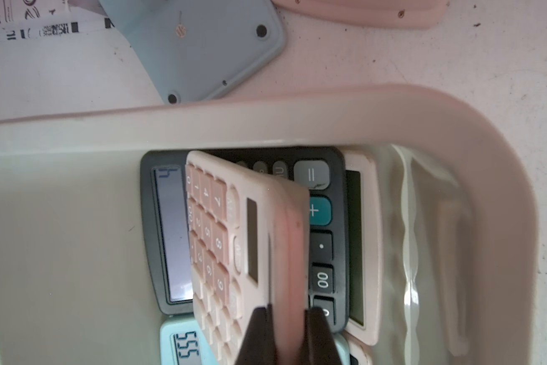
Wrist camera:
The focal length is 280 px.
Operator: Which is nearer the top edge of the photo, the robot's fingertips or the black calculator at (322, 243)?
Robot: The black calculator at (322, 243).
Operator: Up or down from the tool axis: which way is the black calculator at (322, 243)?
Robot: down
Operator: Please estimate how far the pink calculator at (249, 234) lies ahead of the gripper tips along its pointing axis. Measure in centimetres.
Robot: 2.0
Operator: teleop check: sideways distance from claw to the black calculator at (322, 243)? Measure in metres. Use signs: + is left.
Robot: -0.017
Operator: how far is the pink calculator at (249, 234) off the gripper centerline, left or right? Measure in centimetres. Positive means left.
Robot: 1.7
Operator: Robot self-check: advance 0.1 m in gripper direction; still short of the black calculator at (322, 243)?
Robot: No.
